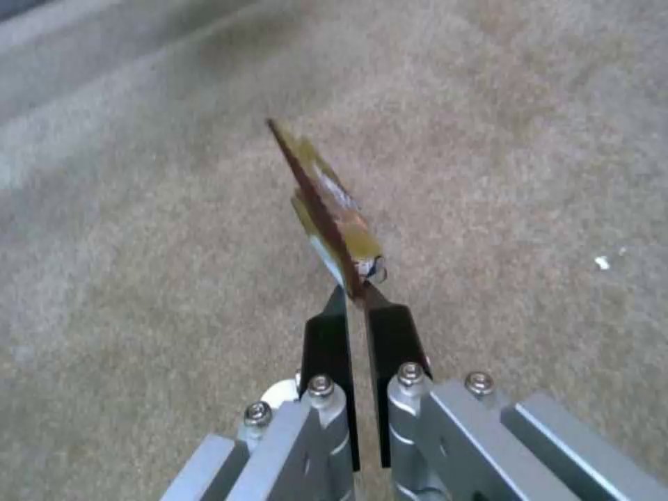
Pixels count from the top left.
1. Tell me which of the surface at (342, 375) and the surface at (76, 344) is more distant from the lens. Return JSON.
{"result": "surface at (76, 344)"}
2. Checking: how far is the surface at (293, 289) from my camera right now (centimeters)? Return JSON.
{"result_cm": 27.2}
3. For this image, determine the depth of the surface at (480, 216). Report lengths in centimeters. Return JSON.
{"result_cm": 28.0}
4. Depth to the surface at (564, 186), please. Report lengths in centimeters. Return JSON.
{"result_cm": 28.3}
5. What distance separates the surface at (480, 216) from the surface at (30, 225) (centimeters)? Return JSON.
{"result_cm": 43.8}
